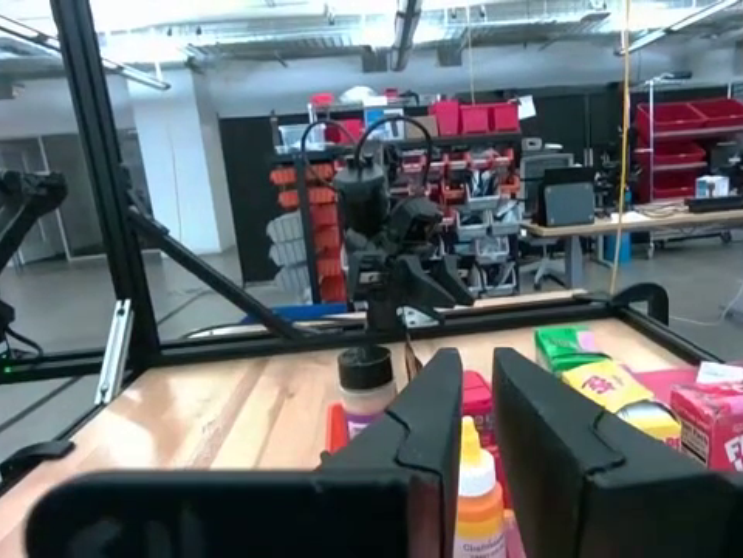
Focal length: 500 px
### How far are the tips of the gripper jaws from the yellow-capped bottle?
approximately 0.200 metres

